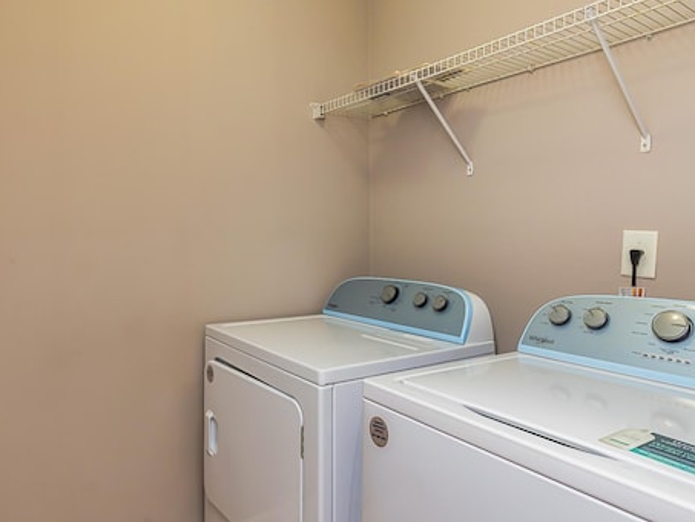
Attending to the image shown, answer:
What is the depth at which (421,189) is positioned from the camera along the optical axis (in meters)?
2.01

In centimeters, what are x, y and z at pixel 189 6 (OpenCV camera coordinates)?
(-54, -88, 179)

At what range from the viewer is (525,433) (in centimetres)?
82

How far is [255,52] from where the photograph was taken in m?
1.94

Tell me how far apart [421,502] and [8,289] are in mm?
1301

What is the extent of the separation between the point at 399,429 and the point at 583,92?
1087mm

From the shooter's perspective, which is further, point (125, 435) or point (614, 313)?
point (125, 435)

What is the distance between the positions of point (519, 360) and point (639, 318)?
0.29 meters

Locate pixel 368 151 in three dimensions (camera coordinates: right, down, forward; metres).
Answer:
(0.09, -0.48, 2.26)

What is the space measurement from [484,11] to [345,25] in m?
0.66

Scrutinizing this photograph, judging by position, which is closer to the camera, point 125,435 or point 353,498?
point 353,498

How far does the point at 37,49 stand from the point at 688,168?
181 centimetres

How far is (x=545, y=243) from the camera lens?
5.22ft

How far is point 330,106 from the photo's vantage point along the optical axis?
2.03 metres

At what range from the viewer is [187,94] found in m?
1.80

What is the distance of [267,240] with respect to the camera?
198cm

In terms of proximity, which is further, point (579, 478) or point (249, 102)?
point (249, 102)

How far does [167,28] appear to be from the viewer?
1.76 metres

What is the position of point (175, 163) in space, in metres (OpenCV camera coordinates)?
(-0.58, -0.33, 1.78)

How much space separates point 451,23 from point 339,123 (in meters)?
0.58

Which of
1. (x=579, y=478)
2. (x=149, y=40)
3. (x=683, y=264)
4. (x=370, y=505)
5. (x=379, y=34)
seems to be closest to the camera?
(x=579, y=478)

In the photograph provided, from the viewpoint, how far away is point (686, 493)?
2.07 feet

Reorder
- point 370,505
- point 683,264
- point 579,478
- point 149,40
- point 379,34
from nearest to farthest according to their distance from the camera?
1. point 579,478
2. point 370,505
3. point 683,264
4. point 149,40
5. point 379,34
